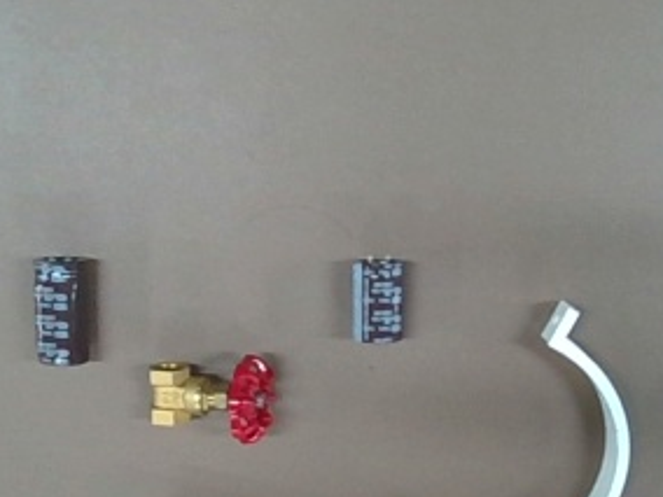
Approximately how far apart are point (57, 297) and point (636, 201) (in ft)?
1.123

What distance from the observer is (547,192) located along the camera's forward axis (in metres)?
0.542

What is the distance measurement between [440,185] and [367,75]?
7.5 cm

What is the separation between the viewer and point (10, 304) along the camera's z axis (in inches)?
21.62

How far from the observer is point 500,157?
0.540 metres

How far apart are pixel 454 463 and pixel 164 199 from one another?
23.9 cm

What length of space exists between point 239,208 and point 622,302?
0.236 metres

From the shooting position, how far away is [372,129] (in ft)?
1.770

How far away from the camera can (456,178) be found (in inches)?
21.32

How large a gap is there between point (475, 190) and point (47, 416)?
295 millimetres

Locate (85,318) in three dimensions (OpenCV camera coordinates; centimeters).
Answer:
(-14.7, 4.2, 54.1)

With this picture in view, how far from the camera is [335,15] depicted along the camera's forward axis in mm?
534

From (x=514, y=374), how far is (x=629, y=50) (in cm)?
19.8

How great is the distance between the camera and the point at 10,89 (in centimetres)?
53.9

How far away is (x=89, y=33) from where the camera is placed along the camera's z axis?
0.536 meters

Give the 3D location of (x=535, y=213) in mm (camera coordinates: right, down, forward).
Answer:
(121, -20, 543)

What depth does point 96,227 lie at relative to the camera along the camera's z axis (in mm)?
545

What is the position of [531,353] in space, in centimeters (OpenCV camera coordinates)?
(12.2, 6.5, 54.9)
